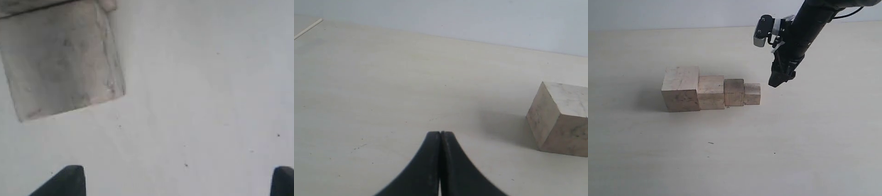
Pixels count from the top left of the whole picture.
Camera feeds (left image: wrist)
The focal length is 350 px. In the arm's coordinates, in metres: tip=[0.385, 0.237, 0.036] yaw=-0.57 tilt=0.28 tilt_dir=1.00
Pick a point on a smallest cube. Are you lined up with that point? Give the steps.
Smallest cube: pixel (60, 57)
Going straight down, the gripper lands at: (174, 148)
Gap right in the picture ≈ -0.043 m
Gap up in the picture ≈ 0.043 m
Picture right, in the arm's axes = (cos(yaw), sin(yaw)) = (cos(-0.57), sin(-0.57)) = (0.842, -0.540)
Picture up, in the arm's axes = (-sin(yaw), cos(yaw)) = (0.540, 0.842)
Move = gap right × picture right + gap up × picture up = -0.043 × (0.842, -0.540) + 0.043 × (0.540, 0.842) = (-0.013, 0.059) m
Goal = tip + move = (0.385, 0.237) + (-0.013, 0.059) = (0.372, 0.296) m
Length of the move = √((-0.013)² + 0.059²) = 0.060 m
Lined up (within 0.02 m)? 0.060 ≥ 0.02, so no
